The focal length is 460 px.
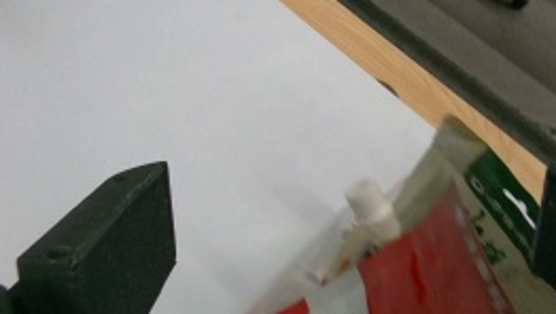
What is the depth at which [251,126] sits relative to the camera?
42.3 cm

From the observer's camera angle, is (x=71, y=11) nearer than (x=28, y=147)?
No

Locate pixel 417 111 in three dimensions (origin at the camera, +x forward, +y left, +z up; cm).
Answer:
(50.2, -15.5, 5.1)

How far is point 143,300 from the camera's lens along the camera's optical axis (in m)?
0.087

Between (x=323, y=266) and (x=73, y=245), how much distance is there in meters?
0.310

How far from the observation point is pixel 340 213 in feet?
1.282

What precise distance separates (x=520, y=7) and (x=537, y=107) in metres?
0.510

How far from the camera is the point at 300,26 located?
510mm

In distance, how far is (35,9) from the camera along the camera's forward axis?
44.9 centimetres

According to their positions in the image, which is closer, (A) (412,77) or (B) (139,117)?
(B) (139,117)

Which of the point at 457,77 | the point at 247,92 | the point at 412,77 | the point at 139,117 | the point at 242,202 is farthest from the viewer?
the point at 457,77

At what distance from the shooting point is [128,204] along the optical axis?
0.264 ft

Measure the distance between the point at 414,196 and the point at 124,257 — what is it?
0.255m

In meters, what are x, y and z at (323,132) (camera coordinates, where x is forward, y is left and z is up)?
(0.434, -0.044, 0.023)

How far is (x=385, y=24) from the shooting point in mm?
1502

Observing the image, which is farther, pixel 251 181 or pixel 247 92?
pixel 247 92

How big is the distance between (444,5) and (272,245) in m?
1.526

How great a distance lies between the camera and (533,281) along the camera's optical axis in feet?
0.845

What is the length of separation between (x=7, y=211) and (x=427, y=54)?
4.477ft

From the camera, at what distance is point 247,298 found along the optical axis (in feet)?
1.111

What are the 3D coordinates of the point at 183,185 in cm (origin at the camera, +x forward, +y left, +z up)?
(37.8, 7.5, -2.3)

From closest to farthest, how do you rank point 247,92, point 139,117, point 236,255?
point 236,255, point 139,117, point 247,92

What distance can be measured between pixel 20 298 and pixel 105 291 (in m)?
0.011
